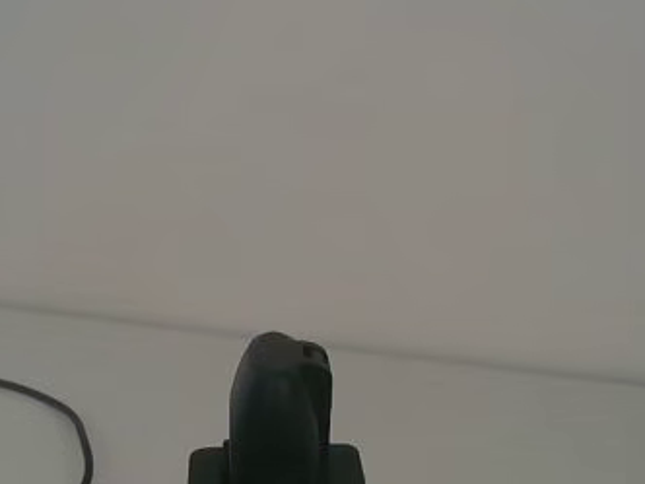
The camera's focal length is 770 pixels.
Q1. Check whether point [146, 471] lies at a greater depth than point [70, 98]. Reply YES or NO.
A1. NO

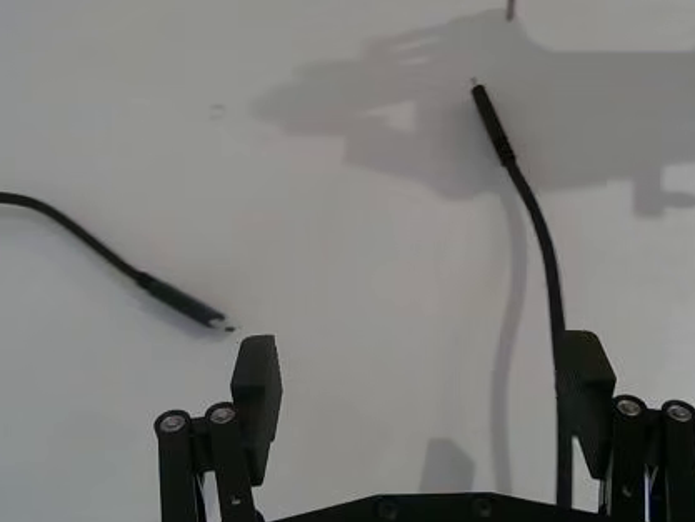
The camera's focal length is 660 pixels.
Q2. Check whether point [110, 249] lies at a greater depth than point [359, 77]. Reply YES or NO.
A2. NO

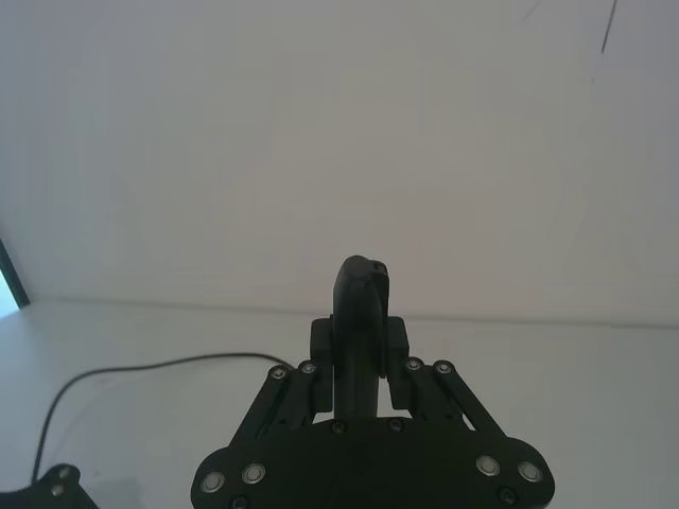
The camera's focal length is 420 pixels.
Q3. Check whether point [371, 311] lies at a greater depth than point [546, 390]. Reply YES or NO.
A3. NO

